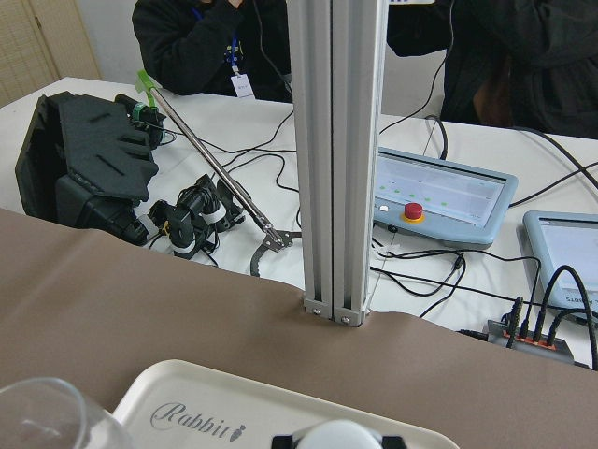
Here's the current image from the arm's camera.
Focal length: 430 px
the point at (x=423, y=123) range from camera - 1050 mm
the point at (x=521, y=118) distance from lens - 1183 mm
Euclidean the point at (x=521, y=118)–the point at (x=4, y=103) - 2025 mm
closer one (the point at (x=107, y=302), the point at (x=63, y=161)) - the point at (x=107, y=302)
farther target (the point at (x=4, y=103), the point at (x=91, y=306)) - the point at (x=4, y=103)
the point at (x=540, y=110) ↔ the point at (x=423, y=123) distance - 353 mm
